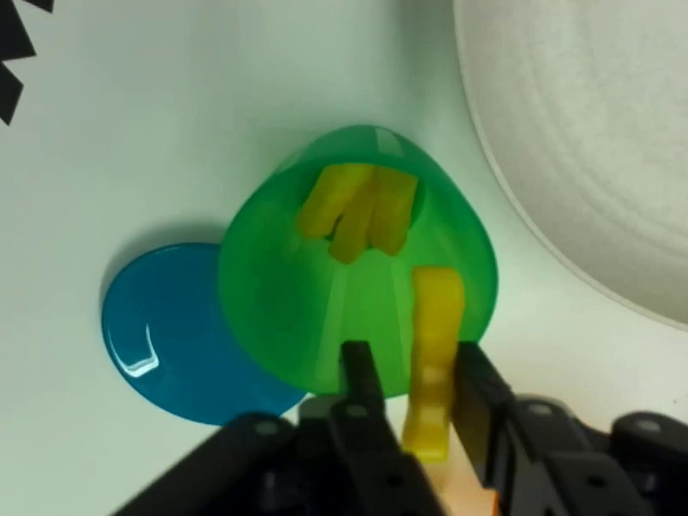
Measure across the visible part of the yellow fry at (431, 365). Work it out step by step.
Actual size: about 1.1 cm
Endpoints: (411, 364), (454, 367)
Apparent size = sqrt((454 - 411)^2 + (367 - 364)^2) = 43 px
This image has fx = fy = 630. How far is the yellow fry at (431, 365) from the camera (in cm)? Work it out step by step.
Distance = focal length * actual size / apparent size = 630 * 1.1 / 43 = 16.1 cm
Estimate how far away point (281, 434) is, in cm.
11.9
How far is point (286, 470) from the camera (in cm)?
11.7
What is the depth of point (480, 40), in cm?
18.5
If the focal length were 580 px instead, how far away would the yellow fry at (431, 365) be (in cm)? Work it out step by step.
Distance = focal length * actual size / apparent size = 580 * 1.1 / 43 = 14.8 cm
